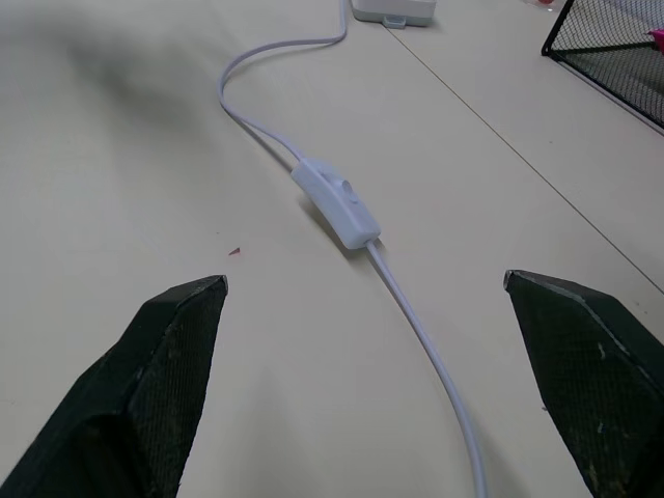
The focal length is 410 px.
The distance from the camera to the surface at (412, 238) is 0.237 meters.
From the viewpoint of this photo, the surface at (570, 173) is 0.305 meters away.
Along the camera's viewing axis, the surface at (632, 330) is 0.067 meters out.
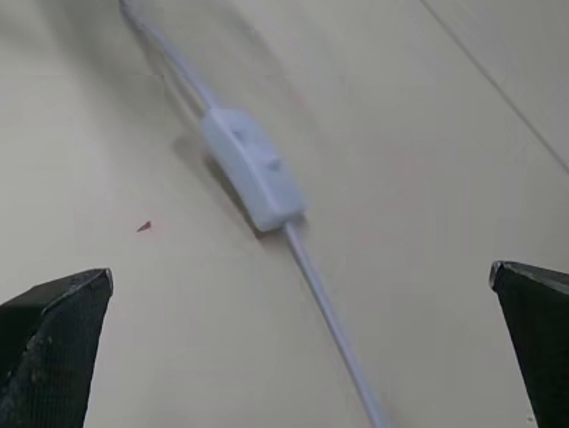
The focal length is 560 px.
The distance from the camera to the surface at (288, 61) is 0.306 meters.
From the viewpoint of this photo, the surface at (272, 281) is 0.226 meters away.
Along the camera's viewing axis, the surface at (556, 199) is 0.295 meters out.
